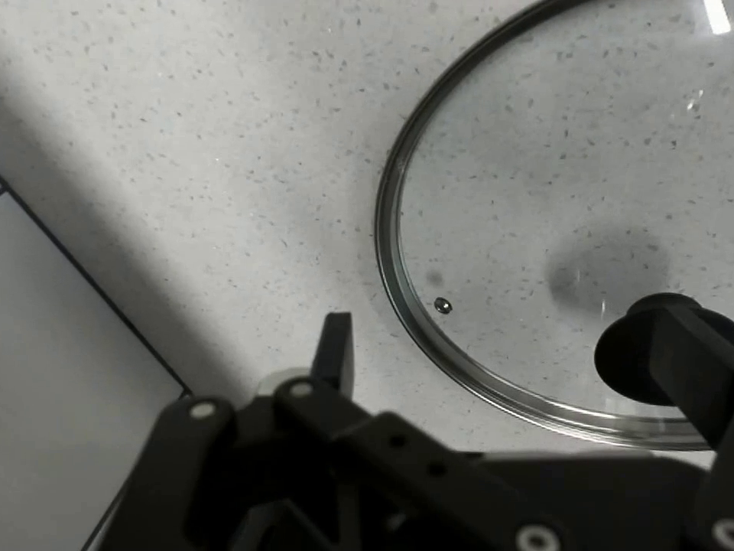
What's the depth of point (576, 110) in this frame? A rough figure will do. From the lens, point (576, 110) is about 231 mm away.
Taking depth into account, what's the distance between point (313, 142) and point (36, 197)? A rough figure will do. The real-world distance between point (313, 142) and point (36, 197) is approximately 205 mm.
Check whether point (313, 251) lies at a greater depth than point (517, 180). yep
